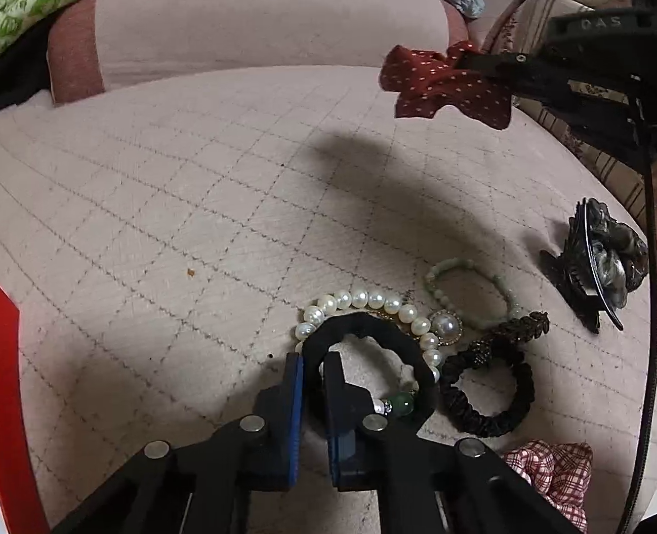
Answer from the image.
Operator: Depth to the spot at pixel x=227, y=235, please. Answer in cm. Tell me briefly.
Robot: The camera is 17 centimeters from the spot at pixel x=227, y=235.
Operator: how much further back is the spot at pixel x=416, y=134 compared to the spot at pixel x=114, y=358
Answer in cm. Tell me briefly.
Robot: The gap is 18 centimeters.
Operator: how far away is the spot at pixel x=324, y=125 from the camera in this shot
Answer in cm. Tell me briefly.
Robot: Somewhere near 27 centimeters.
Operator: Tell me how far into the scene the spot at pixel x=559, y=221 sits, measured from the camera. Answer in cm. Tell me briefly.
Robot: I'd estimate 26 centimeters.
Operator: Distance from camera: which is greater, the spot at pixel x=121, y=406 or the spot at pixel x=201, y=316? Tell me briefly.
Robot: The spot at pixel x=201, y=316, it's more distant.
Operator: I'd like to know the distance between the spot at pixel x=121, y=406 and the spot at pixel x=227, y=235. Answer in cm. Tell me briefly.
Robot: My estimate is 11 centimeters.
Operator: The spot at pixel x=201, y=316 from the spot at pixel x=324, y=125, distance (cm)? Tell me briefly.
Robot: About 21 centimeters apart.
